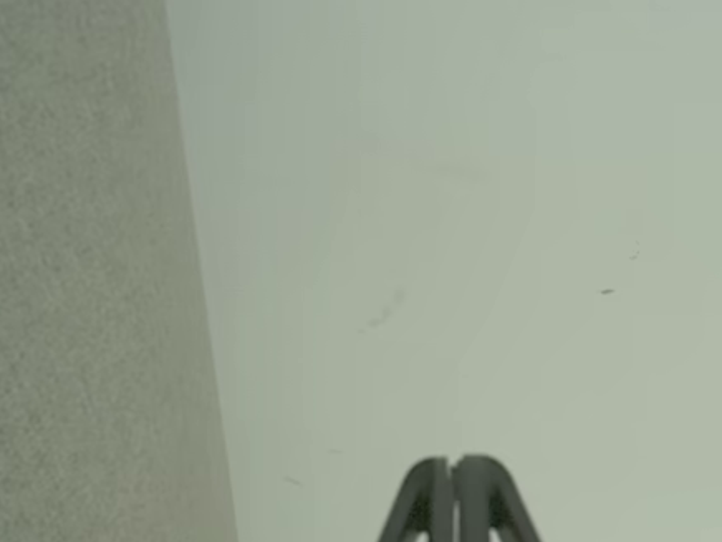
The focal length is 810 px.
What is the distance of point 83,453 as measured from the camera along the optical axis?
259 millimetres

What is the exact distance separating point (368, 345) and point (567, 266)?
16.3 centimetres

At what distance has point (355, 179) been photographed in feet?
1.950

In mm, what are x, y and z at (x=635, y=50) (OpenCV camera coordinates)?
(180, -144, 549)

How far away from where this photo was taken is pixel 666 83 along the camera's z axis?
55.3 cm

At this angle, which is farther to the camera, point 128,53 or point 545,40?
point 545,40

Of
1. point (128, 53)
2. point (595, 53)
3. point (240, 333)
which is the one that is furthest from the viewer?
point (240, 333)

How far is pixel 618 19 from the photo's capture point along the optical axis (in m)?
0.545

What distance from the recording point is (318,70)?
1.880 feet

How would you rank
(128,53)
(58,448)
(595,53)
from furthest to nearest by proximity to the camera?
(595,53) > (128,53) > (58,448)

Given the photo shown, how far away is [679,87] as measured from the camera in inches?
21.76

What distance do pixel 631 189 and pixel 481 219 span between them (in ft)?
0.354

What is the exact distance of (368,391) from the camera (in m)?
0.645

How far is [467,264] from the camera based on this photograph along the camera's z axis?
605 millimetres

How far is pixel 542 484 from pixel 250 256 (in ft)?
0.982

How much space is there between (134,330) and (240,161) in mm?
306

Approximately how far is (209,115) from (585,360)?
1.072 ft

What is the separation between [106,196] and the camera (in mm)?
290

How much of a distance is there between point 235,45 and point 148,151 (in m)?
0.259

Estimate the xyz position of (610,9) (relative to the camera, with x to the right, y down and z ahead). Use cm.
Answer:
(16.1, -16.7, 54.3)

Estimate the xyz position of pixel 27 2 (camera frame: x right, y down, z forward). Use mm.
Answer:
(-92, -73, 248)

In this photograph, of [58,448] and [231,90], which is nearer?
[58,448]
